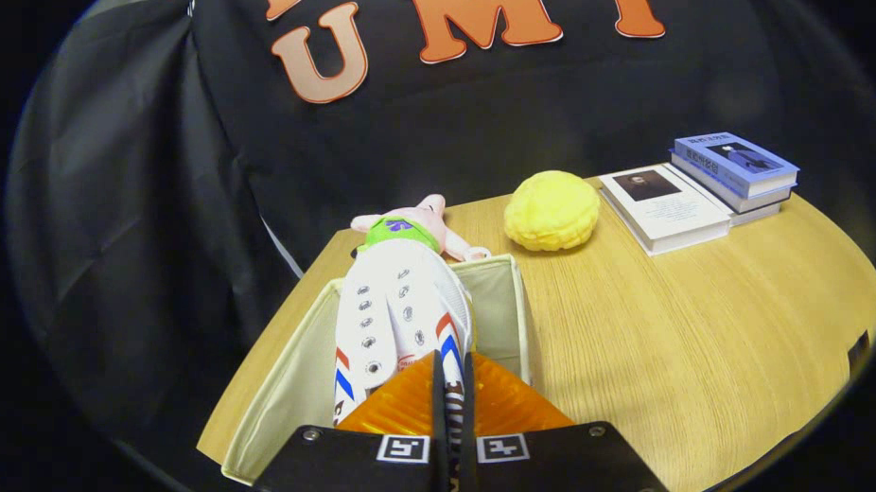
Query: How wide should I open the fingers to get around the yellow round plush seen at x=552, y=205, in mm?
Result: 149 millimeters
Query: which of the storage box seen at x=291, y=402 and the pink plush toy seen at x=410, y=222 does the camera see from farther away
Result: the pink plush toy
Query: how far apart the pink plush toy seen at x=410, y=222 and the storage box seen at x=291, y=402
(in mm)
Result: 367 millimeters
